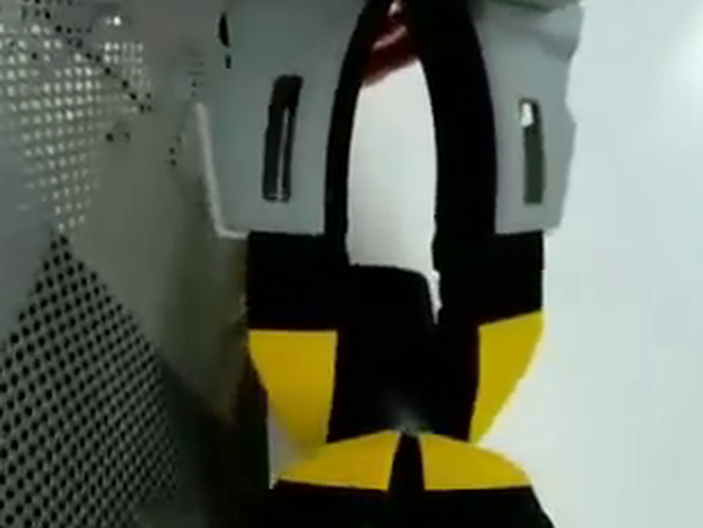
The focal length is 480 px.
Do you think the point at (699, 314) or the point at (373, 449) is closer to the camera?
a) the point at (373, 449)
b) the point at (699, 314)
a) the point at (373, 449)
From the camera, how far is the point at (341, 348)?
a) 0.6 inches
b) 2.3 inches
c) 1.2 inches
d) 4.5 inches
d) 4.5 inches
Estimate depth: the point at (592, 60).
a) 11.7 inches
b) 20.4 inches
a) 11.7 inches
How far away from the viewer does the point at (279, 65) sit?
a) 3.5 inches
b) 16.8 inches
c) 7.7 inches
a) 3.5 inches
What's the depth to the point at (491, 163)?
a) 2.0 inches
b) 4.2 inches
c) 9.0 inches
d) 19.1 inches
b) 4.2 inches
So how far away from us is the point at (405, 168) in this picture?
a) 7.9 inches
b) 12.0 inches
a) 7.9 inches
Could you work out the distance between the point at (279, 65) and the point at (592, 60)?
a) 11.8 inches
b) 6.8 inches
a) 11.8 inches
